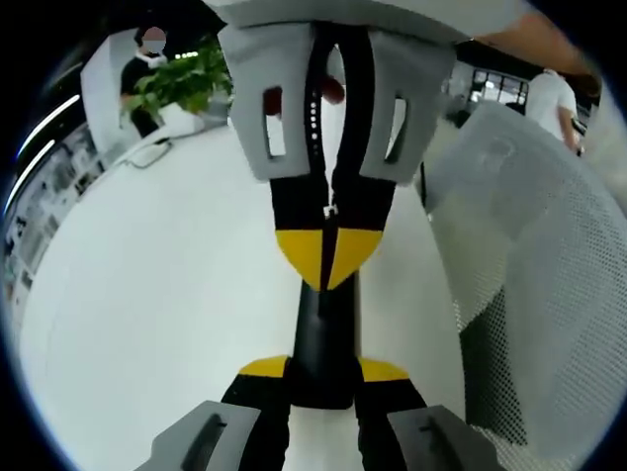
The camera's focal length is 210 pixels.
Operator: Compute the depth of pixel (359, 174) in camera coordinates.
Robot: Approximately 0.078 meters.
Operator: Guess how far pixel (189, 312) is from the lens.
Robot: Approximately 0.144 meters.
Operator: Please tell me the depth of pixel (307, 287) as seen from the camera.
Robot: Approximately 0.145 meters.
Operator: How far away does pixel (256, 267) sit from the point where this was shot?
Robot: Approximately 0.172 meters.
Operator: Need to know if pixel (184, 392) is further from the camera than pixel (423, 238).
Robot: No.
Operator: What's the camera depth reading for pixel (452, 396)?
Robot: Approximately 0.086 meters.
